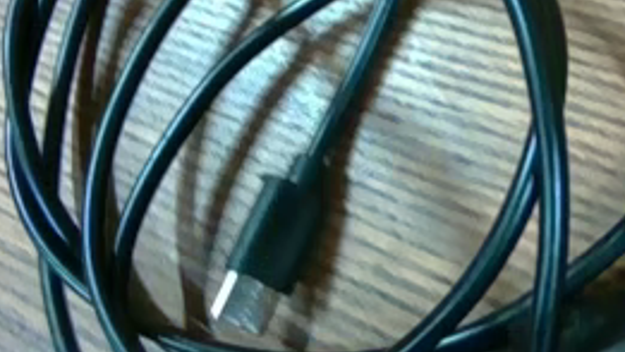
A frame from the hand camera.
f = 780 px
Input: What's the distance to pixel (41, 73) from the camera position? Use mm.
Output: about 157mm
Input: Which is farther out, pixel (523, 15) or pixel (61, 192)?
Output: pixel (61, 192)
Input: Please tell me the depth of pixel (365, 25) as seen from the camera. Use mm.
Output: about 125mm
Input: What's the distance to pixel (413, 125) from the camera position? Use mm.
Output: about 118mm
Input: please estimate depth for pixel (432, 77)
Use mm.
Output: about 118mm
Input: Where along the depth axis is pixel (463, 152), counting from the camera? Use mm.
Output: about 114mm
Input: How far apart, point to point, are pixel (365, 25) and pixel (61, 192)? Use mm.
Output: about 65mm
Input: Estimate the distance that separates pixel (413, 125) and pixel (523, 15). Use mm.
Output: about 31mm
